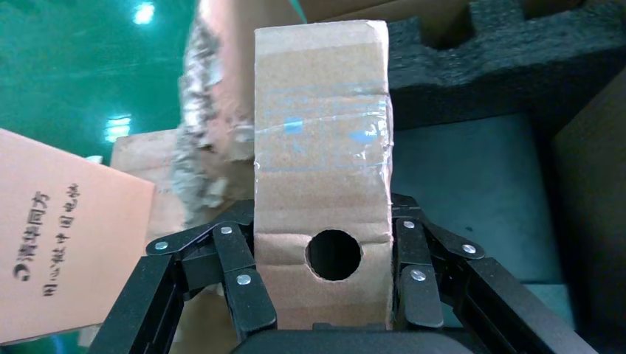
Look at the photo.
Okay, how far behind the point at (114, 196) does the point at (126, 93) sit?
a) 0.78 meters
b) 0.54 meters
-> b
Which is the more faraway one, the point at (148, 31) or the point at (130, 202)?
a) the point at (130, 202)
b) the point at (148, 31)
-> b
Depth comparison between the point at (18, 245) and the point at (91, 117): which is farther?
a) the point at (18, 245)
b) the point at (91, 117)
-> b
